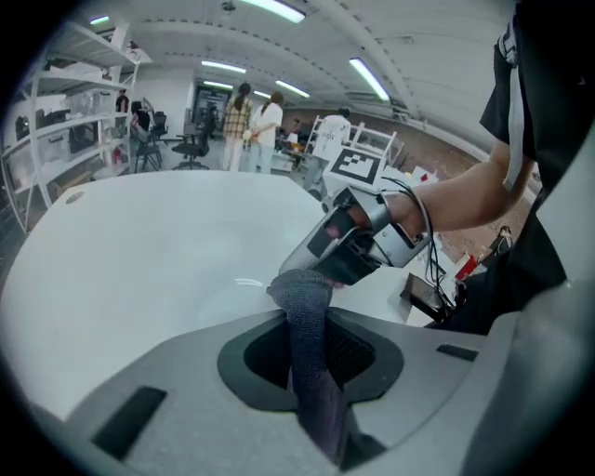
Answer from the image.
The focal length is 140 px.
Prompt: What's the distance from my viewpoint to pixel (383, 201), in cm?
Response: 14.1 centimeters

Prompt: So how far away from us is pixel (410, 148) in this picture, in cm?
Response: 289.5 centimeters

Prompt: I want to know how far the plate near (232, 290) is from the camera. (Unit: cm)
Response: 17.0 centimeters

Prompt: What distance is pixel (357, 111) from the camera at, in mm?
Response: 3615 millimeters

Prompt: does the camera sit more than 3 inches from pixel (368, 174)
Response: yes

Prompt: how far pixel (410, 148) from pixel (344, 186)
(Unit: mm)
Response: 4629 millimeters

